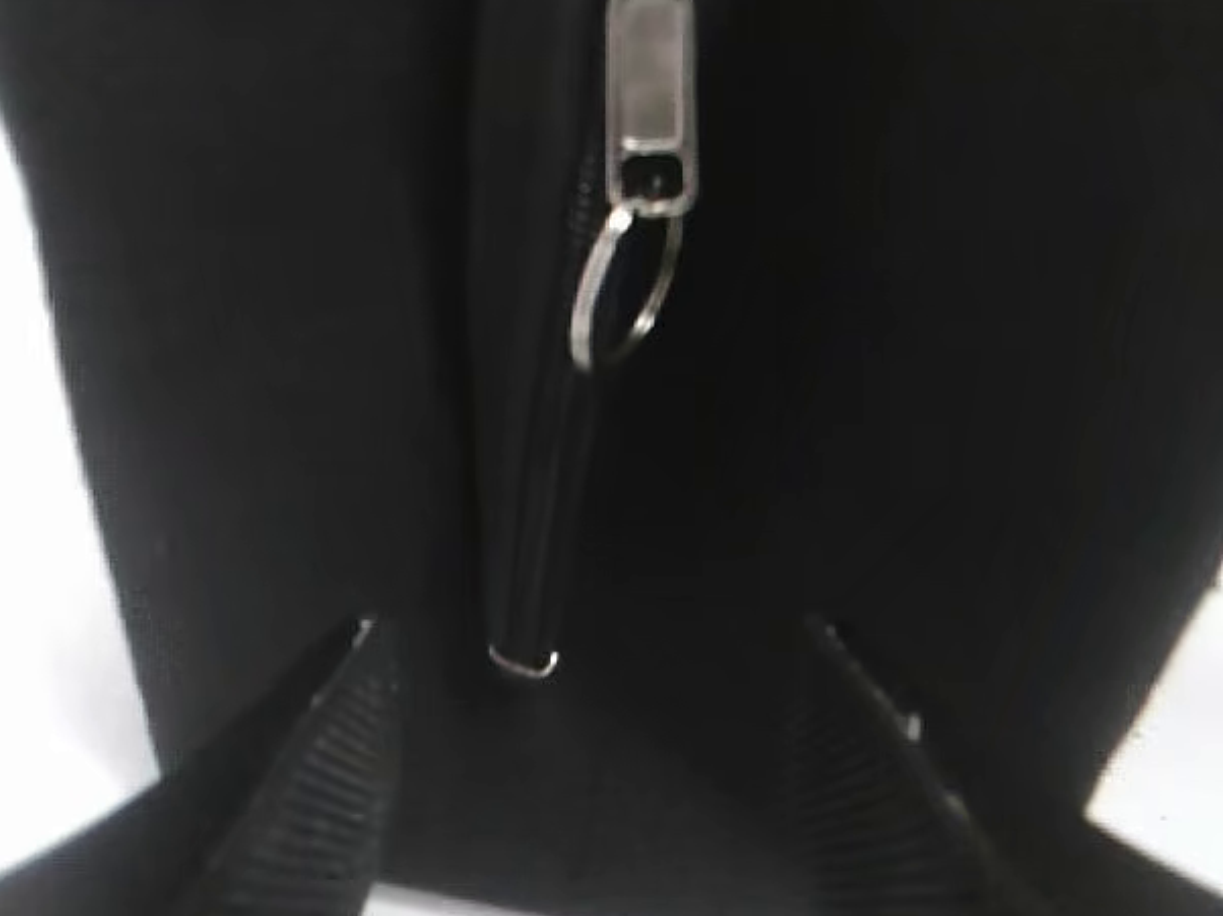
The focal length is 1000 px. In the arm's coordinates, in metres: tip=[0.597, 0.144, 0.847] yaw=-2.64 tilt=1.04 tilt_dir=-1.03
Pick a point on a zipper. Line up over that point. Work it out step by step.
Zipper: pixel (638, 157)
Where the gripper would land: (606, 840)
Gap right in the picture ≈ 0.005 m
Gap up in the picture ≈ 0.032 m
Picture right, in the arm's axes = (cos(yaw), sin(yaw)) = (cos(-2.64), sin(-2.64)) = (-0.877, -0.481)
Picture up, in the arm's axes = (-sin(yaw), cos(yaw)) = (0.481, -0.877)
Move = gap right × picture right + gap up × picture up = 0.005 × (-0.877, -0.481) + 0.032 × (0.481, -0.877) = (0.011, -0.030) m
Goal = tip + move = (0.597, 0.144) + (0.011, -0.030) = (0.608, 0.114) m
Distance to move = √(0.011² + (-0.030)²) = 0.032 m
Lined up before moving (within 0.02 m)? 0.032 ≥ 0.02, so no
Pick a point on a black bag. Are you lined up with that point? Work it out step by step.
Black bag: pixel (860, 553)
Where the gripper would land: (606, 840)
Gap right in the picture ≈ 0.031 m
Gap up in the picture ≈ 0.016 m
Picture right, in the arm's axes = (cos(yaw), sin(yaw)) = (cos(-2.64), sin(-2.64)) = (-0.877, -0.481)
Picture up, in the arm's axes = (-sin(yaw), cos(yaw)) = (0.481, -0.877)
Move = gap right × picture right + gap up × picture up = 0.031 × (-0.877, -0.481) + 0.016 × (0.481, -0.877) = (-0.019, -0.029) m
Goal = tip + move = (0.597, 0.144) + (-0.019, -0.029) = (0.578, 0.115) m
Distance to move = √((-0.019)² + (-0.029)²) = 0.035 m
Lined up (within 0.02 m)? 0.035 ≥ 0.02, so no
